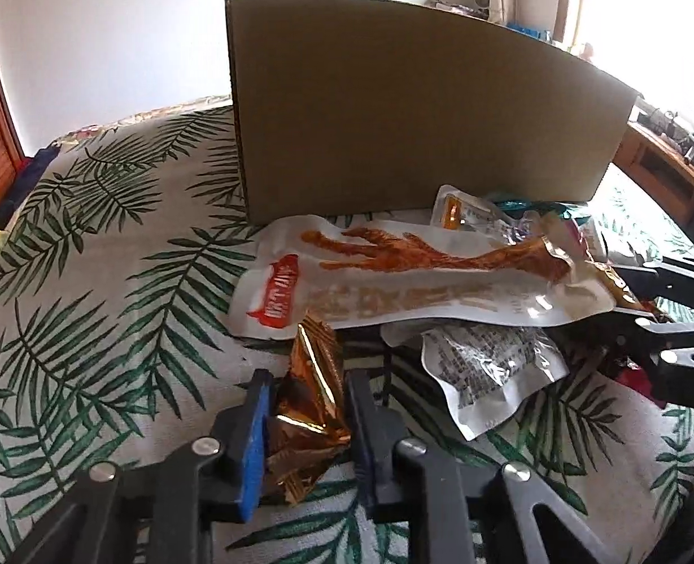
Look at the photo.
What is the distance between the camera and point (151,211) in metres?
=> 0.191 meters
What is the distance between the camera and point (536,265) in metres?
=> 0.145 meters
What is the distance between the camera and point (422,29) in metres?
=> 0.122 meters
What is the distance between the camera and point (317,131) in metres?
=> 0.153 meters
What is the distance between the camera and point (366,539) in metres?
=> 0.090 meters
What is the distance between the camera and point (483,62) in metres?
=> 0.140 meters
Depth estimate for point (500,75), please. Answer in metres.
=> 0.148 meters
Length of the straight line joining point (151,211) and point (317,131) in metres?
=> 0.118 meters
